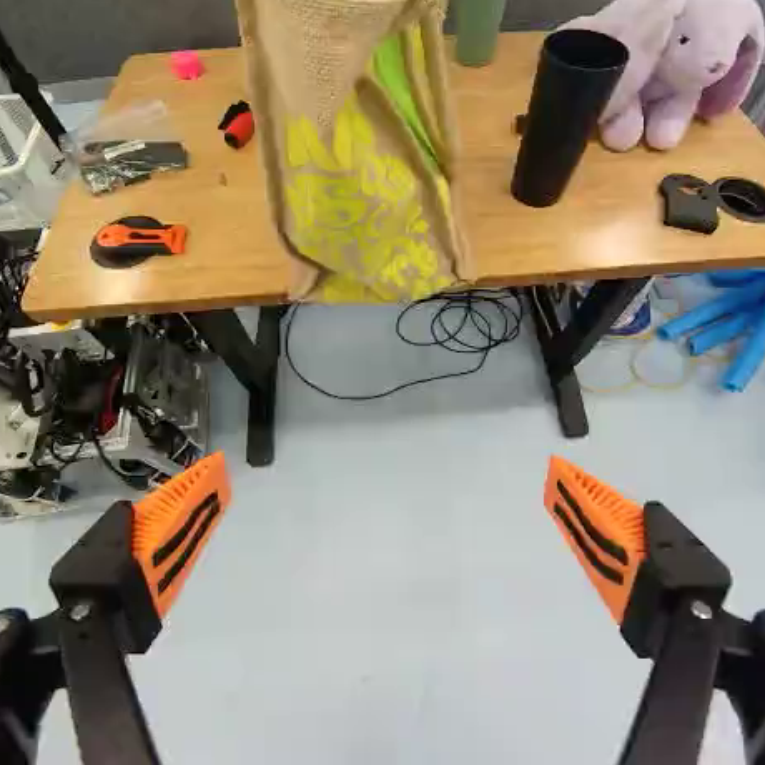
depth to the bag (metres) = 0.19
breadth of the black cup (metres) = 0.07
